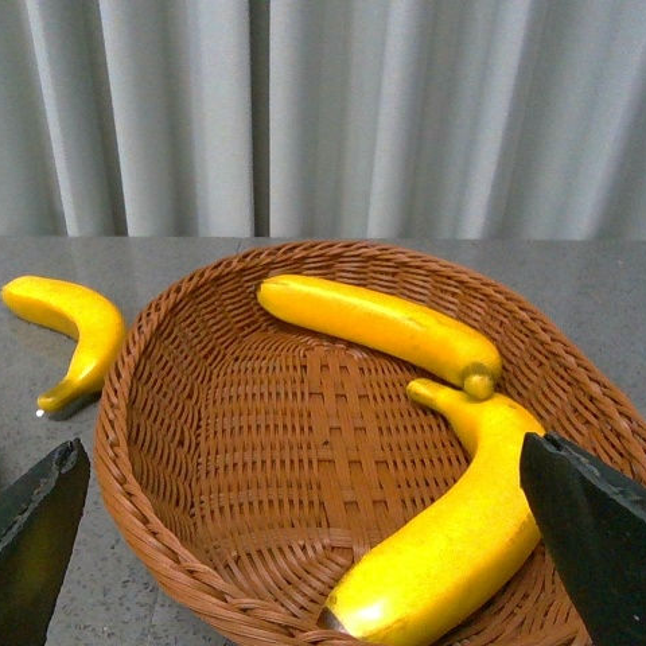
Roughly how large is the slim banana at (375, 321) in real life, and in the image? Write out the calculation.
Actual size ≈ 17.3 cm
Edges: (268, 278), (499, 372)
Size in the image = √((499 − 268)² + (372 − 278)²) = 249 px
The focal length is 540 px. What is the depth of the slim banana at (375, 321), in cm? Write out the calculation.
Distance = focal length × actual size / size in the image = 540 × 17.3 / 249 = 37.5 cm
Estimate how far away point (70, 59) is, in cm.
57.6
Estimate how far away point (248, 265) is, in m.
0.41
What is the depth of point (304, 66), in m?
0.56
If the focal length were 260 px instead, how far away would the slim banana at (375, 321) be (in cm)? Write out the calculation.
Distance = focal length × actual size / size in the image = 260 × 17.3 / 249 = 18.1 cm
